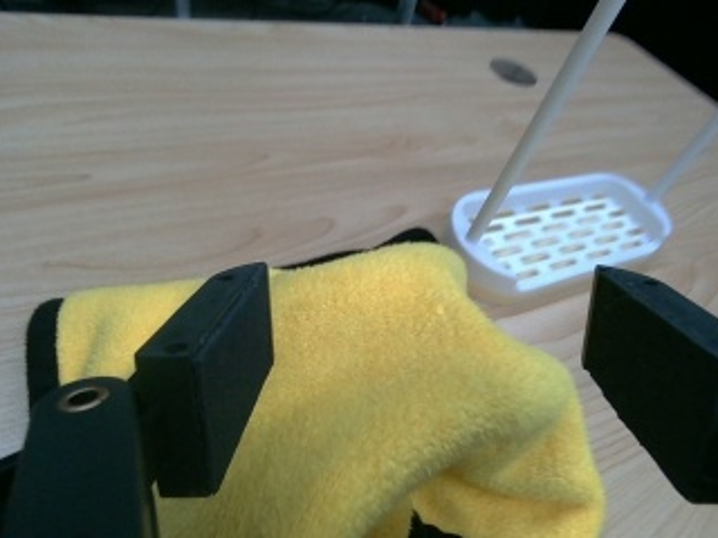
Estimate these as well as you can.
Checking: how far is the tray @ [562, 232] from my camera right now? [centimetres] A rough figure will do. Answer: 30 centimetres
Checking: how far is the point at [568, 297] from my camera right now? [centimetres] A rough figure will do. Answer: 28 centimetres
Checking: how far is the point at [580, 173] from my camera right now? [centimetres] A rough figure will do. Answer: 37 centimetres
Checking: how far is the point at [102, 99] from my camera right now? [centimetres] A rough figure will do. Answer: 31 centimetres
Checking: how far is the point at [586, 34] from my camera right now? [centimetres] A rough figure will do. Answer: 17 centimetres
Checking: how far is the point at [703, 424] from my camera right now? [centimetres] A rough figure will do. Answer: 7 centimetres
